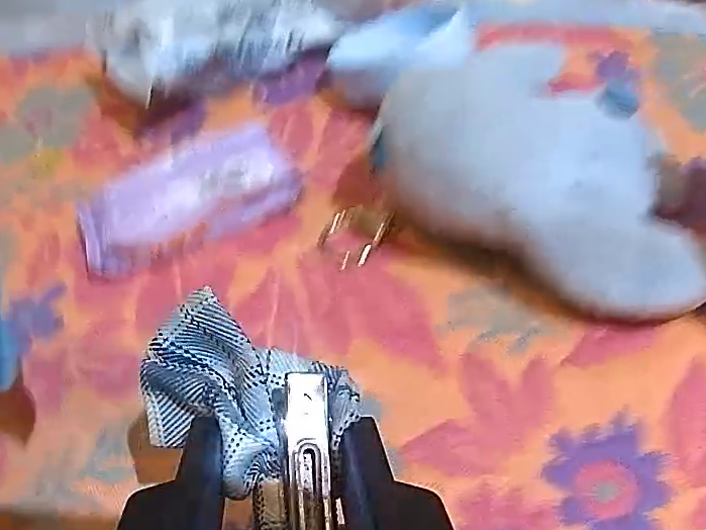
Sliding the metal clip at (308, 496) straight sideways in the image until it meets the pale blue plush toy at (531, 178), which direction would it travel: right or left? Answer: right
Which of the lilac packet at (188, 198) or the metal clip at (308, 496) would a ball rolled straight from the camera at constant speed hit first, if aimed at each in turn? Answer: the metal clip
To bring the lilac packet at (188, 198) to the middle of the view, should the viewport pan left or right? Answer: left
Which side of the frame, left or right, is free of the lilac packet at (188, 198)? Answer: right
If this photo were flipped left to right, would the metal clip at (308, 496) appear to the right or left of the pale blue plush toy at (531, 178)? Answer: right
